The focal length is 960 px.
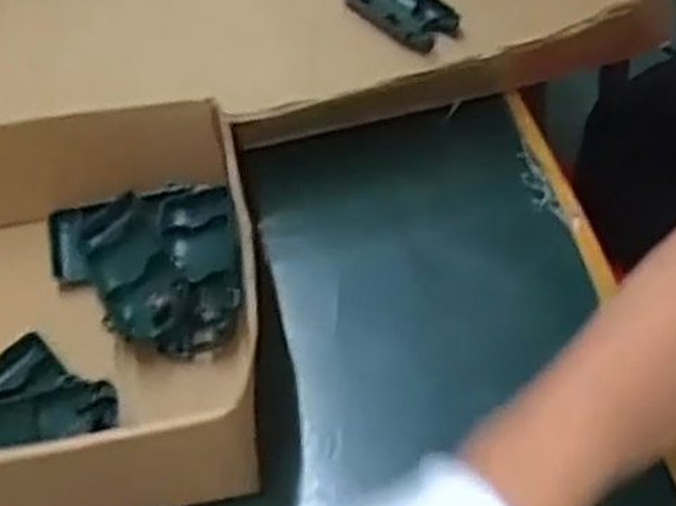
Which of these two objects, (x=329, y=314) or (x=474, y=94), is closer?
(x=329, y=314)

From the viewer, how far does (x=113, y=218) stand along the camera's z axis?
21.46 inches

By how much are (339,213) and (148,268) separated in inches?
4.32

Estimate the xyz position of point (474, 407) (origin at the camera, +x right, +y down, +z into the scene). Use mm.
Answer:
(69, 77, 471)

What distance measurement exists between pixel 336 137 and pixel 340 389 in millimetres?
182

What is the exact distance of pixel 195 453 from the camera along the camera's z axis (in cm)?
41.6

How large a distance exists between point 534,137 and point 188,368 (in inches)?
9.96

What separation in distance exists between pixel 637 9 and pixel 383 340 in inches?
10.46

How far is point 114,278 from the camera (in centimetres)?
52.2

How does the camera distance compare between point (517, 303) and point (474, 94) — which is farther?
point (474, 94)

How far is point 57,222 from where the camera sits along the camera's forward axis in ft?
1.81

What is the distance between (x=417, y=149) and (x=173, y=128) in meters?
0.15

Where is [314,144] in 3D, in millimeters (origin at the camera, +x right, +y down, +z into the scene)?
(-13, -67, 604)

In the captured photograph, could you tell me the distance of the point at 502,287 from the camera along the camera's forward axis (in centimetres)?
51.1

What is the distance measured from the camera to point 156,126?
53.7 centimetres

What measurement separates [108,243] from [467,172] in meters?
0.21

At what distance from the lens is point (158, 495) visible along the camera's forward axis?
44.2cm

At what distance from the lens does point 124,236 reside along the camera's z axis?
535mm

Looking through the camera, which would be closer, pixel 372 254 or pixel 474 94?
pixel 372 254

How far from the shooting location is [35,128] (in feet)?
1.75

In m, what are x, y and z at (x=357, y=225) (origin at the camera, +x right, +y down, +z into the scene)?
(0.012, -0.016, 0.548)
